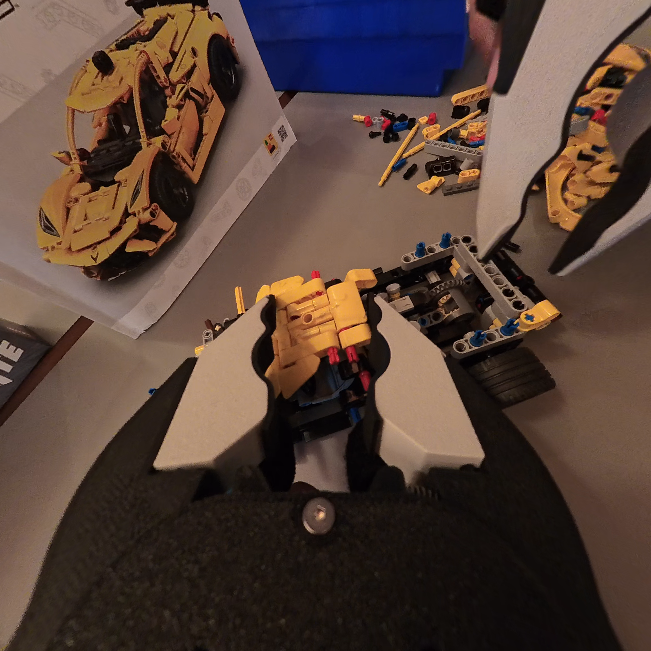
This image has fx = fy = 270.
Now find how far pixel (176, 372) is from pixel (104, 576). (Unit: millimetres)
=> 51
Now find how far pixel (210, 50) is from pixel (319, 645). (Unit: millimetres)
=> 325
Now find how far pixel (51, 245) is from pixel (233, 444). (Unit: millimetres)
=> 198
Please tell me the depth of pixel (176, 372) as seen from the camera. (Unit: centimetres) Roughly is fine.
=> 9
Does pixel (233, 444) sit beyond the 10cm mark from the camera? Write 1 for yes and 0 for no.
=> 0
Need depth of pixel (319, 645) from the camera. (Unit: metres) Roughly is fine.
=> 0.04
